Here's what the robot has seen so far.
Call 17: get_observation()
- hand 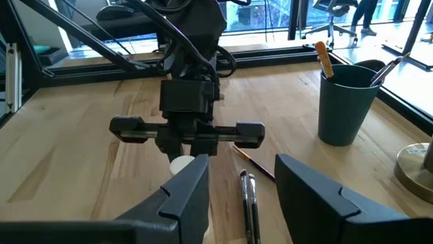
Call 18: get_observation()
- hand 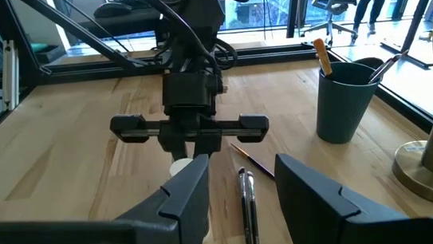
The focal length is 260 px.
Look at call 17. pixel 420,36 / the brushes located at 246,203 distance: 4.0 metres
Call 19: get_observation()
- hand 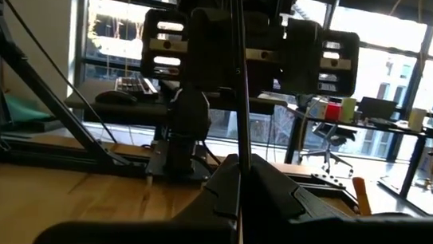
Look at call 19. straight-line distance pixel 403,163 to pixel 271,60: 4.4 metres
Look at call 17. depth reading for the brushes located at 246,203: 0.3 metres
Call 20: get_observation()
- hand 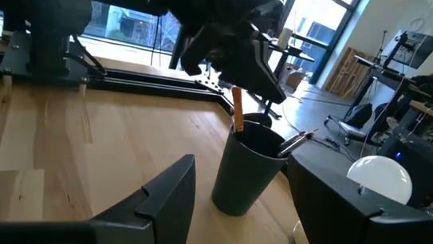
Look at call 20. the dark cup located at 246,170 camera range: 0.3 metres
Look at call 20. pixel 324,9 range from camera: 4.5 metres
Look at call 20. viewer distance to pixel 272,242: 0.3 metres
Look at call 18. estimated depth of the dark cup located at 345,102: 0.3 metres
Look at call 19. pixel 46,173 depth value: 0.5 metres
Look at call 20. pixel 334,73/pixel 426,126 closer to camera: Pixel 426,126
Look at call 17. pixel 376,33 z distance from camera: 3.4 metres
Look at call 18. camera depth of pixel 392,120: 0.4 metres
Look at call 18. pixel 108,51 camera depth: 0.6 metres
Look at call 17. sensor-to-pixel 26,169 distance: 0.4 metres
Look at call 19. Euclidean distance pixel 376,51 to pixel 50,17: 4.2 metres
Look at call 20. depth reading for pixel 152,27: 3.3 metres
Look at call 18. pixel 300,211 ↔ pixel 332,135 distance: 0.3 metres
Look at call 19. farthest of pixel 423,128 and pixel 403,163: Pixel 403,163
